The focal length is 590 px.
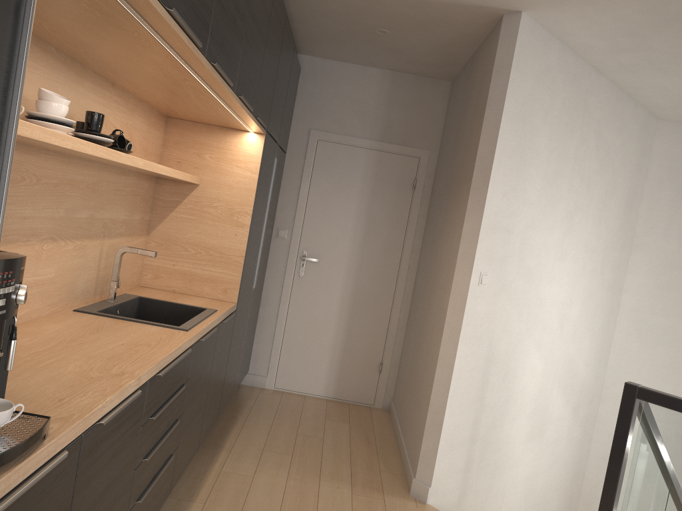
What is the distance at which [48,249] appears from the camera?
2.35m

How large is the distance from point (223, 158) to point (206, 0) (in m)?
1.71

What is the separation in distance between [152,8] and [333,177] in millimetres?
3302

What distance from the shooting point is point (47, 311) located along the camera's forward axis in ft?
8.00

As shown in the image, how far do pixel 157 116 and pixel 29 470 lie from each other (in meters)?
2.48

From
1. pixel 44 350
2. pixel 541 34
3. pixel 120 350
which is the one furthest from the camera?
pixel 541 34

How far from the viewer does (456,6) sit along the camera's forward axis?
320 centimetres

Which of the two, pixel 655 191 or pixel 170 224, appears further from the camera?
pixel 655 191

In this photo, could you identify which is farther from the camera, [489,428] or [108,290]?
[489,428]

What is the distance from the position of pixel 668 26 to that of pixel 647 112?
169 cm

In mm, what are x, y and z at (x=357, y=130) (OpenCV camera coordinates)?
(130, -1003, 4721)

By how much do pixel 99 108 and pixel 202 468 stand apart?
6.31ft

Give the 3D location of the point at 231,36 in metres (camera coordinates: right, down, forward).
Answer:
(-0.42, -0.84, 2.25)

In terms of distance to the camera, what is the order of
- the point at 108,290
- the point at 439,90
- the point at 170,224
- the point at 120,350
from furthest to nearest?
the point at 439,90, the point at 170,224, the point at 108,290, the point at 120,350

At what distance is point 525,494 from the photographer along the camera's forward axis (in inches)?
162

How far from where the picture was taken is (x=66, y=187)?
2408 mm

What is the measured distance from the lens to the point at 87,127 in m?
2.19

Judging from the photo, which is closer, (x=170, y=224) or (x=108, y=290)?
(x=108, y=290)

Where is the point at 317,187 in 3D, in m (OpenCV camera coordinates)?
(-0.19, -0.54, 4.74)

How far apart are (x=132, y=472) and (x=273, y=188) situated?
2.64 m

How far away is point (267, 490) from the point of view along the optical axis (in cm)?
307

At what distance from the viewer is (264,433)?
3849 mm

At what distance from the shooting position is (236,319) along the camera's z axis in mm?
3639
